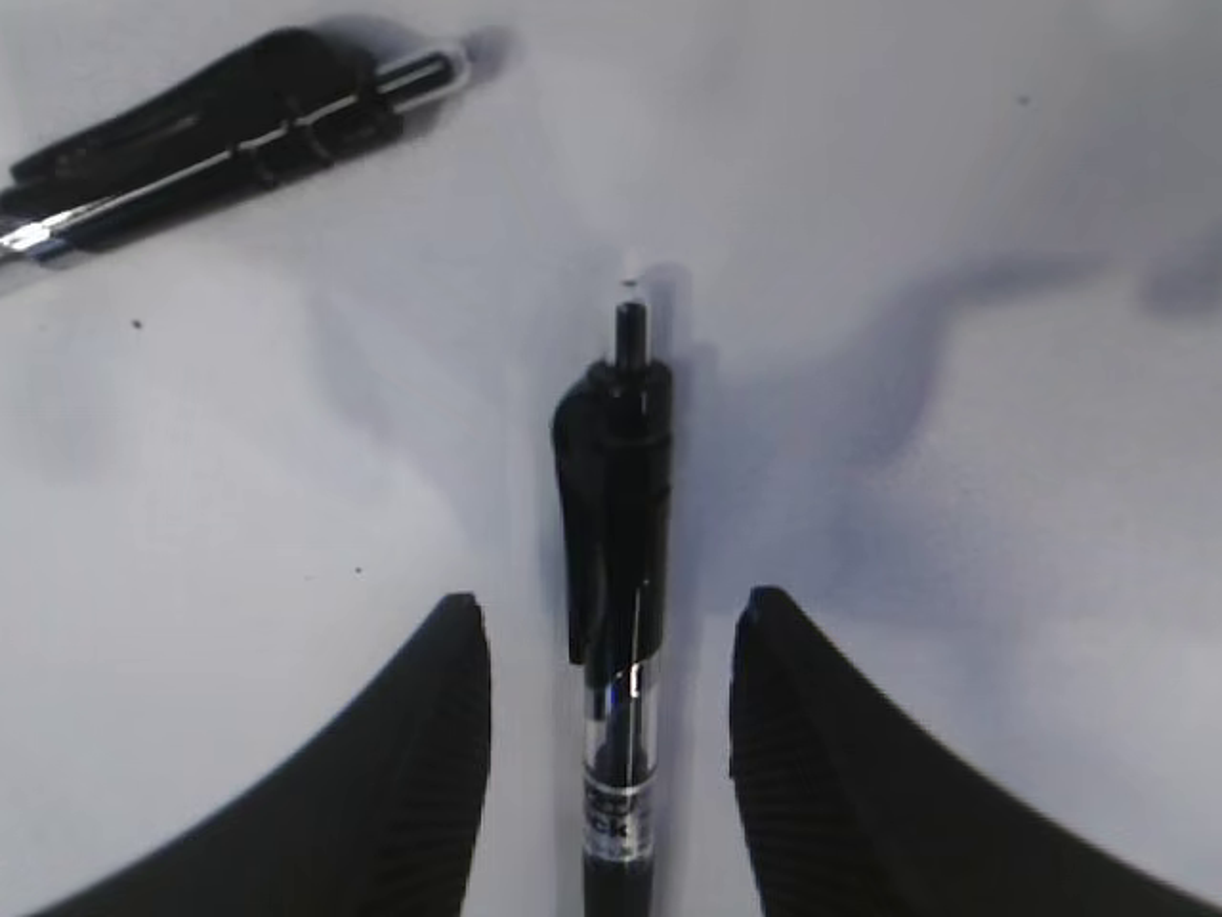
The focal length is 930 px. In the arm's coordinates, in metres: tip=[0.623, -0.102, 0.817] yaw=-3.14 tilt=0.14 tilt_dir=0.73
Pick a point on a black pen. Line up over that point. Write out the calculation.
Black pen: at (615, 497)
Going straight down, the gripper lands at: (612, 572)
Gap right in the picture ~ 0.000 m
Gap up in the picture ~ 0.012 m
Picture right, in the arm's axes = (cos(yaw), sin(yaw)) = (cos(-3.14), sin(-3.14)) = (-1.000, -0.002)
Picture up, in the arm's axes = (-sin(yaw), cos(yaw)) = (0.002, -1.000)
Move = gap right * picture right + gap up * picture up = 0.000 * (-1.000, -0.002) + 0.012 * (0.002, -1.000) = (0.000, -0.012) m
Target = tip + move = (0.623, -0.102) + (0.000, -0.012) = (0.623, -0.114) m
Distance to move = sqrt(0.000**2 + (-0.012)**2) = 0.012 m
Lined up before moving (within 0.02 m)? 0.012 < 0.02, so yes
